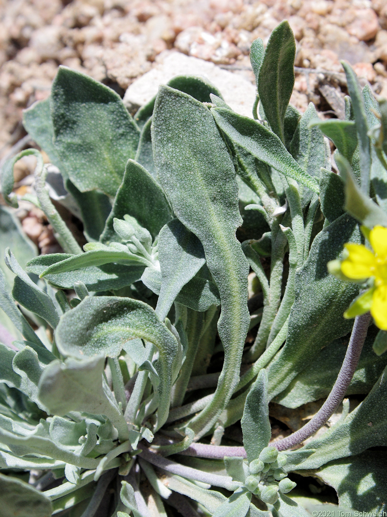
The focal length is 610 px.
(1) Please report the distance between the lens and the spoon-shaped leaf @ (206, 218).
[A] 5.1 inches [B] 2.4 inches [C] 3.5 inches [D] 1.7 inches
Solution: A
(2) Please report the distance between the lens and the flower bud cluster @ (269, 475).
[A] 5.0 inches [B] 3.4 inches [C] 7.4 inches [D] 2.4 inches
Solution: A
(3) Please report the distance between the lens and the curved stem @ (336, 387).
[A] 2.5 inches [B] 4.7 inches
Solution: B
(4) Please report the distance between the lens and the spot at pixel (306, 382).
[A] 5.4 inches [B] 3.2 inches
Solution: A
